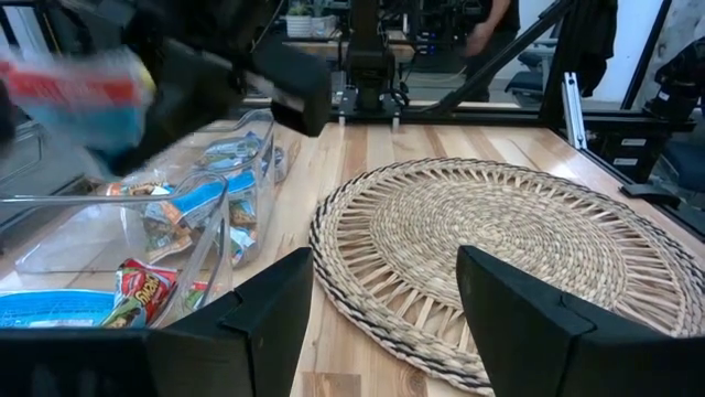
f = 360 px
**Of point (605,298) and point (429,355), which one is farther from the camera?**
point (605,298)

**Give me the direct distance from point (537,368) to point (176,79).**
approx. 0.208 meters

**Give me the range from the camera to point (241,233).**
approx. 0.337 meters

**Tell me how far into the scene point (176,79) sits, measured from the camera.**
approx. 0.194 meters

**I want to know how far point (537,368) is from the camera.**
approx. 0.068 meters

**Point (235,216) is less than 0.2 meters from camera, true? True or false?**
false

